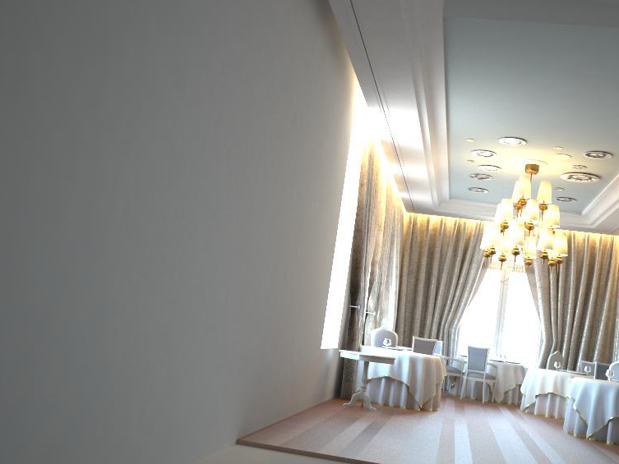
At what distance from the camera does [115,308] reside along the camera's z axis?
151 inches

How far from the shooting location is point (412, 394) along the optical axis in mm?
11151

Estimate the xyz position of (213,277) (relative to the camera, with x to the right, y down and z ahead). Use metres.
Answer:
(-0.68, 0.32, 5.23)

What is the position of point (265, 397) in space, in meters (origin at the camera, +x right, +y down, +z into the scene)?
(-0.42, 1.62, 7.12)

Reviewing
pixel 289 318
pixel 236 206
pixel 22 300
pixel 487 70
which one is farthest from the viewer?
pixel 487 70

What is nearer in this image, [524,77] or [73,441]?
[73,441]

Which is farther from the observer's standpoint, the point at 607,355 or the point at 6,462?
the point at 607,355

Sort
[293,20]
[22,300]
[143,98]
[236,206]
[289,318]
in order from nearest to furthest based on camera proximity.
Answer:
[22,300] < [143,98] < [236,206] < [293,20] < [289,318]

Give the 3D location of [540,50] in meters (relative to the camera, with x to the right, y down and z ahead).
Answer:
(2.50, -1.96, 7.79)

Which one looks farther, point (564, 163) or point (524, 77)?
point (564, 163)

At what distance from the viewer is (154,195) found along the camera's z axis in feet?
13.5

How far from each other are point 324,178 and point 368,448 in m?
3.28

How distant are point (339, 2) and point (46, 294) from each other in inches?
181

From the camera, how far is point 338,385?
11594 millimetres

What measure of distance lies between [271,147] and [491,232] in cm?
660

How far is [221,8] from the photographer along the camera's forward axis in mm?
4795

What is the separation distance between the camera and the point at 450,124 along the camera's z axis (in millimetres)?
10903

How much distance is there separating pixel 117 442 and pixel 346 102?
631 centimetres

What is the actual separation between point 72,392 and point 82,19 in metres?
1.71

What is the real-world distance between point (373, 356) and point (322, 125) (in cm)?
353

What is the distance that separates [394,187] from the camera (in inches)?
611

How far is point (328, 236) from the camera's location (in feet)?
30.5

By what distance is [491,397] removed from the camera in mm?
15098
